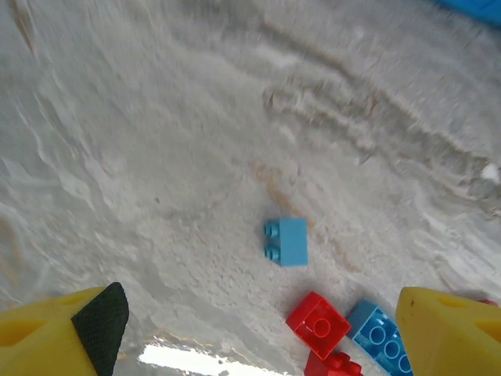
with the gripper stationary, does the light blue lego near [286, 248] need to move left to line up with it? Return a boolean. True
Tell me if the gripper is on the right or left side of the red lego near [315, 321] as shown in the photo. Left.
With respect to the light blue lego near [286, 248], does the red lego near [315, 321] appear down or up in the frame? Down.
